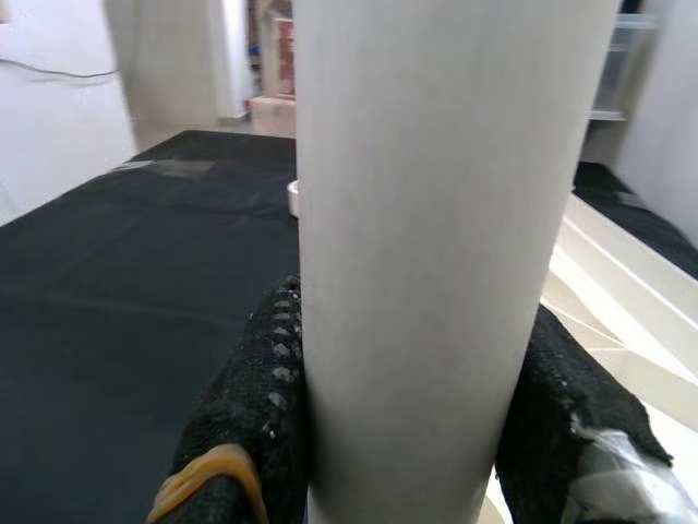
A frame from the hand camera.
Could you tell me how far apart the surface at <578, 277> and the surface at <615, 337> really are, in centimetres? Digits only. 8.4
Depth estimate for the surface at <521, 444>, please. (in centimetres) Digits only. 6.6
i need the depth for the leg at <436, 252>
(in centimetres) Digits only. 5.1
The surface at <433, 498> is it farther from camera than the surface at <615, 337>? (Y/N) N
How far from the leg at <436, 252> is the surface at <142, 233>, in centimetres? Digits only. 51.0
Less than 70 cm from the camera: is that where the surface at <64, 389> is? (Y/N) Y
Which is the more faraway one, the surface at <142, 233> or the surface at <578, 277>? surface at <142, 233>
